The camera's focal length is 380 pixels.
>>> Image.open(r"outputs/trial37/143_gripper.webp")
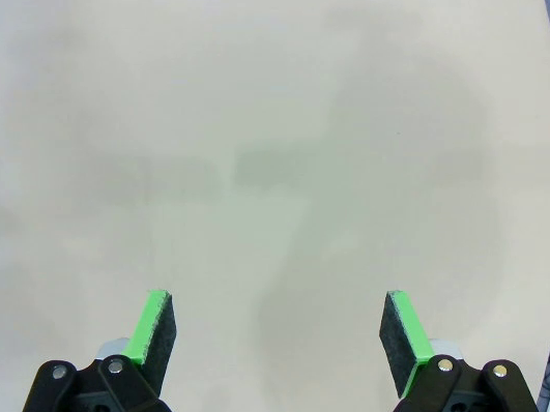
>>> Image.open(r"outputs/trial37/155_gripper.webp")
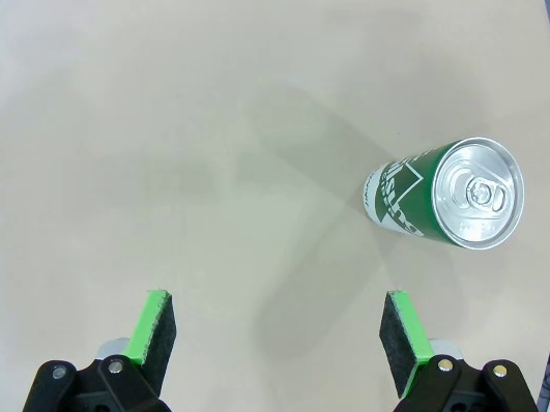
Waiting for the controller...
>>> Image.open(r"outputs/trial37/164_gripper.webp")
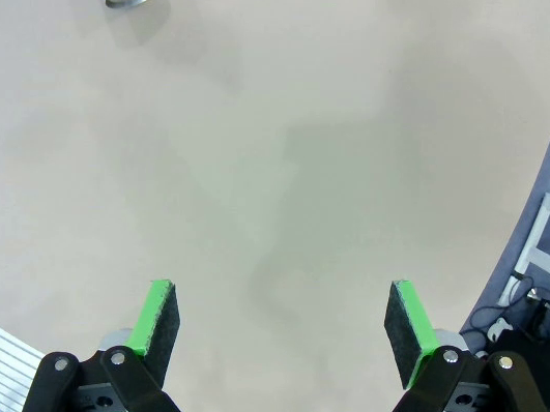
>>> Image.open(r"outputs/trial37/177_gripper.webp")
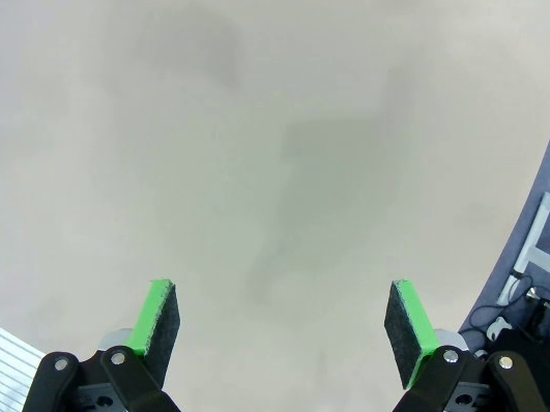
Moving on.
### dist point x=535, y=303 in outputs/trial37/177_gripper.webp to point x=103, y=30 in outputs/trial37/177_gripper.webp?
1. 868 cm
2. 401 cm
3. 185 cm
3

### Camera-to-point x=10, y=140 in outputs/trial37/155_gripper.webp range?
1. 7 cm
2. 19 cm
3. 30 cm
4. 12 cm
3

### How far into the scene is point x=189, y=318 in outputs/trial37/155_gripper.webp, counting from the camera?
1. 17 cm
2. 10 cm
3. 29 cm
3

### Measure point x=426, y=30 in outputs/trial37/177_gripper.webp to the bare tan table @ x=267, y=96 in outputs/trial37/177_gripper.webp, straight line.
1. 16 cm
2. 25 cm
1

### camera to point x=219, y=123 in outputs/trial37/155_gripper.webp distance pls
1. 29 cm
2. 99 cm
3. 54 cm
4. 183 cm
1

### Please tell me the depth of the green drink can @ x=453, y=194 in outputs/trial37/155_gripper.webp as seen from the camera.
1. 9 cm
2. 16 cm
2

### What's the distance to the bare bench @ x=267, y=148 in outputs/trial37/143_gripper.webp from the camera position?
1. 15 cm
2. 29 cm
2

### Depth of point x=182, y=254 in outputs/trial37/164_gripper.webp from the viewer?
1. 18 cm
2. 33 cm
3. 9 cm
2

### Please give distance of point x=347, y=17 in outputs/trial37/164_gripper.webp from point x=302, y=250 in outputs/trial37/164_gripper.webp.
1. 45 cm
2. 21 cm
2

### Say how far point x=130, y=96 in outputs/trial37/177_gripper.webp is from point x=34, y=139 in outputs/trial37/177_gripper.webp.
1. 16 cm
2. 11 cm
2

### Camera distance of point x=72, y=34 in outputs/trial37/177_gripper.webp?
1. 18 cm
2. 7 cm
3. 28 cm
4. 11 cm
3

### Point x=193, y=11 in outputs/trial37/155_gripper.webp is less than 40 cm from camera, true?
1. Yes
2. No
1

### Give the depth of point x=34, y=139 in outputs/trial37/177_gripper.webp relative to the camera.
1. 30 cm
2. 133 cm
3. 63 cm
1

